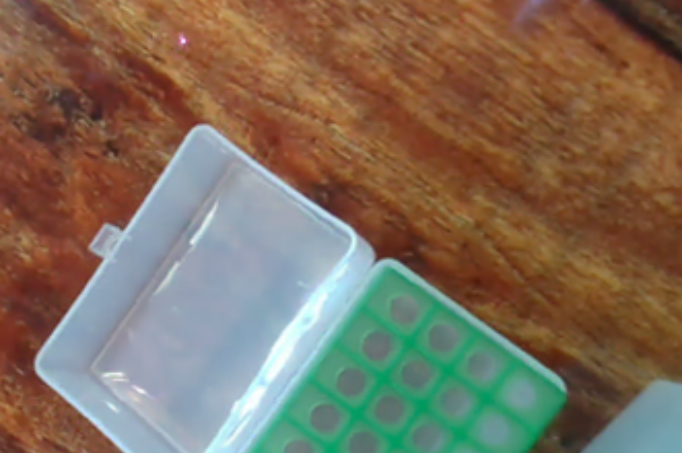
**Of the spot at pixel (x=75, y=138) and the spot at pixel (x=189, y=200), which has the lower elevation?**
the spot at pixel (x=75, y=138)

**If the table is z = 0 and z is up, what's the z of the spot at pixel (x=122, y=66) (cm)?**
0 centimeters

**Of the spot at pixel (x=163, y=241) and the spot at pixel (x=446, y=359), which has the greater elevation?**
the spot at pixel (x=446, y=359)

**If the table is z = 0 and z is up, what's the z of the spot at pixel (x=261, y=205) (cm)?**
5 centimeters

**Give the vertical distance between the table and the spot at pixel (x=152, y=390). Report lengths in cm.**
5 centimeters

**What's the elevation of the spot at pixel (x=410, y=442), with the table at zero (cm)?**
13 centimeters

